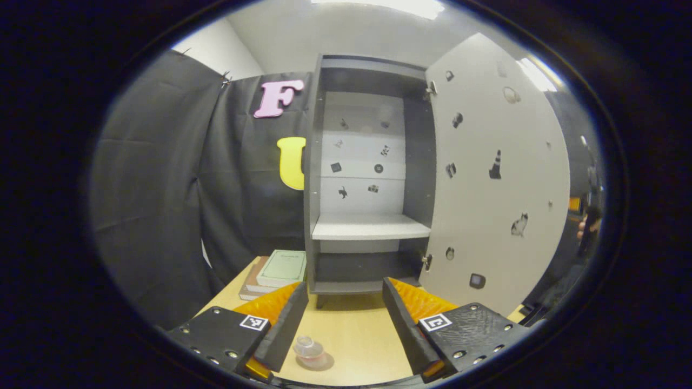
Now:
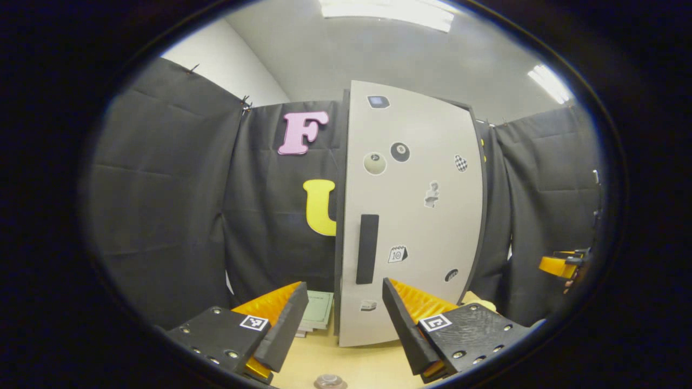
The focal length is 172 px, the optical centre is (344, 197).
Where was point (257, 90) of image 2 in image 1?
[236, 66]
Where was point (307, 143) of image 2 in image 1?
[282, 107]
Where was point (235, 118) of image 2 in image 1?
[215, 90]
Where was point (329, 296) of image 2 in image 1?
[303, 254]
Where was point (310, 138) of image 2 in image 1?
[285, 102]
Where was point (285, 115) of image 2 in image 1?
[263, 85]
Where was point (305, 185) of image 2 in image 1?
[279, 142]
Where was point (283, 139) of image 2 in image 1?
[259, 105]
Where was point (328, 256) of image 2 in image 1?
[300, 211]
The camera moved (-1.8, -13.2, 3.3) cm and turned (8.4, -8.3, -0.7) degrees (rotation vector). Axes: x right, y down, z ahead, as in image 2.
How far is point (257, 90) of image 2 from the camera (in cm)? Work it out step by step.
In image 1: (236, 66)
Lens distortion: too large to triangulate
Estimated depth ≈ 177.3 cm
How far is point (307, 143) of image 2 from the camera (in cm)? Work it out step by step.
In image 1: (282, 107)
Lens distortion: too large to triangulate
Estimated depth ≈ 96.6 cm
